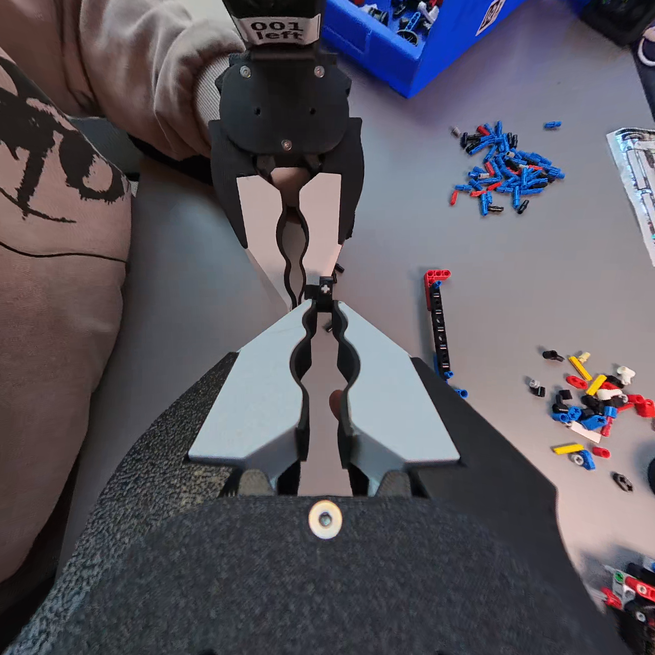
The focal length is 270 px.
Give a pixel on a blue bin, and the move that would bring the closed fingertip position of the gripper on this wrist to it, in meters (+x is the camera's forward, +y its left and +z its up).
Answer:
(407,53), offset (0.118, -0.079, 0.256)

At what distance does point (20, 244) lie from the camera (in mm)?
173

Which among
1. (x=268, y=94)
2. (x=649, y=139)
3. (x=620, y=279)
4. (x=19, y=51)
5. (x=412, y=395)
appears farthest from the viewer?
(x=649, y=139)

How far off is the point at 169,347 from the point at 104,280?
0.074 metres

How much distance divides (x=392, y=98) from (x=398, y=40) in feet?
0.173

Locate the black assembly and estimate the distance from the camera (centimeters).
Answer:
(325, 289), 14.8 centimeters

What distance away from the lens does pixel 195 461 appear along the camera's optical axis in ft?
0.207

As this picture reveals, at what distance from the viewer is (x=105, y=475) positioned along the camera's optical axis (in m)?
0.227

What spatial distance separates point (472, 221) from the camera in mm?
285

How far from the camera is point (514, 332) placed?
0.258 meters

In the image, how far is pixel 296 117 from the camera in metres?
0.154

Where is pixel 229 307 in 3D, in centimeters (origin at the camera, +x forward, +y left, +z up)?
(26.3, 9.4, 1.9)

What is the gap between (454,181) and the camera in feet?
0.973

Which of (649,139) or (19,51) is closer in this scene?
(19,51)

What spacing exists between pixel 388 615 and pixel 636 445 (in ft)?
1.071

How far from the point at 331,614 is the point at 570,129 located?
47.3 centimetres

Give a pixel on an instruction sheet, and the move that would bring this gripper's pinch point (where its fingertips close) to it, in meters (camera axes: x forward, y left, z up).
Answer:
[638,177], offset (0.141, -0.332, 0.146)

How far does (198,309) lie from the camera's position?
26.2 centimetres

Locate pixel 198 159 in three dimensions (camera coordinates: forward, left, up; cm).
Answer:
(28.0, 13.2, 17.1)

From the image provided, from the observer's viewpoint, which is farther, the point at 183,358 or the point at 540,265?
the point at 540,265
